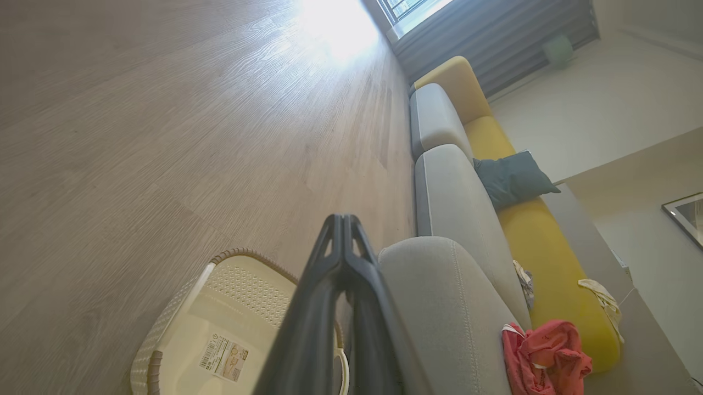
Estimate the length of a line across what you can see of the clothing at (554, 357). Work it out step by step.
Actual span ≈ 14.9 cm
Edges: (505, 362), (588, 355)
Span in pixels = √((588 − 505)² + (362 − 355)²) = 83 px
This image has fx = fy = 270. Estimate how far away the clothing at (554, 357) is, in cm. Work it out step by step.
Depth = focal length × actual span ÷ span in pixels = 270 × 14.9 ÷ 83 = 48.5 cm
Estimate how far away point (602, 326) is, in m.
1.125
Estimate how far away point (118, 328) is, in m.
0.366
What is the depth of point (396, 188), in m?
1.447
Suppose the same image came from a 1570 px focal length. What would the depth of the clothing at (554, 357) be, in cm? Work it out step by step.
Depth = focal length × actual span ÷ span in pixels = 1570 × 14.9 ÷ 83 = 281.8 cm
